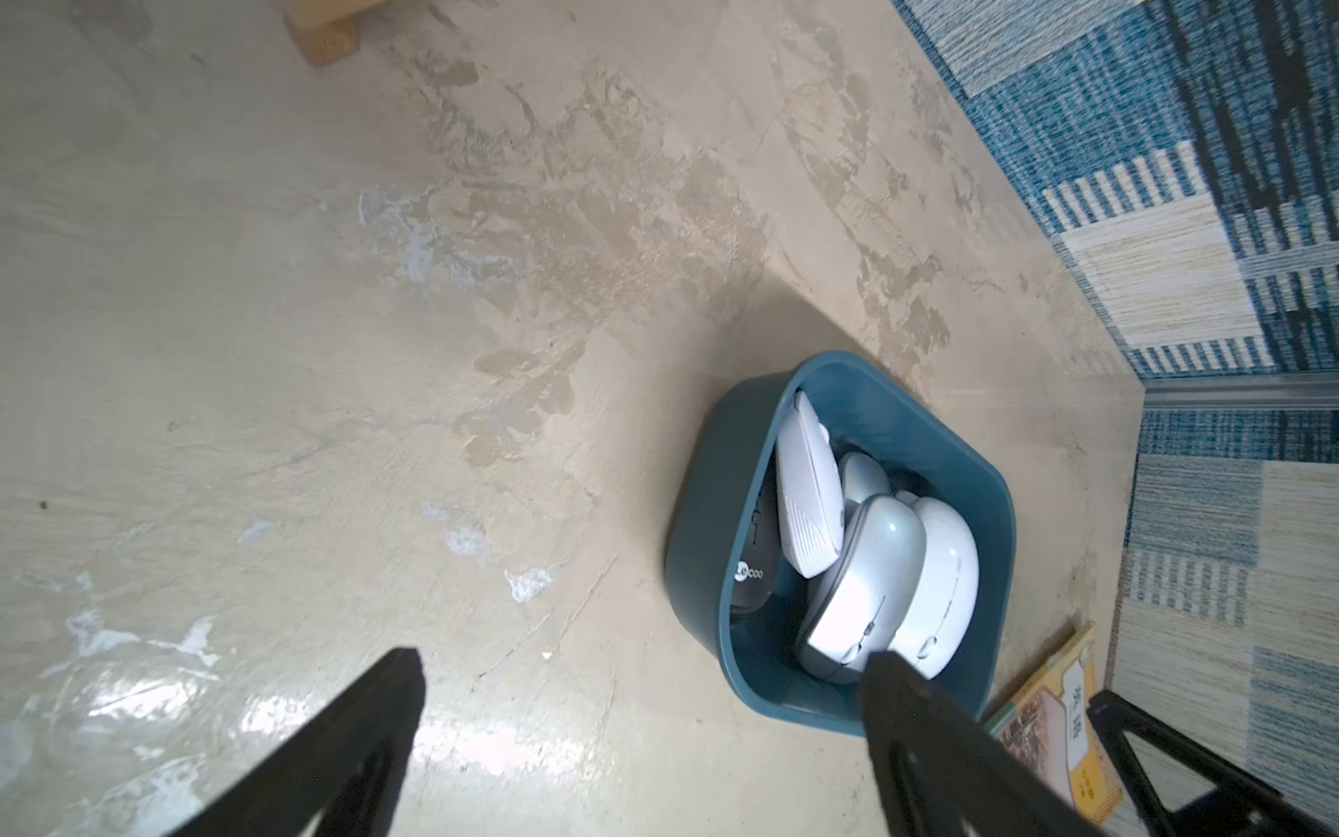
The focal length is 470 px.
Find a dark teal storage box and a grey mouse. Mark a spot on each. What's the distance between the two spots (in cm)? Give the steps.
Dark teal storage box: pixel (872, 416), depth ≈ 28.2 cm
Grey mouse: pixel (867, 588), depth ≈ 27.0 cm
Offset across the image ≈ 9.3 cm
Depth offset = 28.2 − 27.0 = 1.2 cm
Distance = √(offset across the image² + depth offset²) = √(9.3² + 1.2²) = 9.4 cm
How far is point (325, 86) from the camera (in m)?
0.18
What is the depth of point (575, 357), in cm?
22.9
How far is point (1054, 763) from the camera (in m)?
0.49
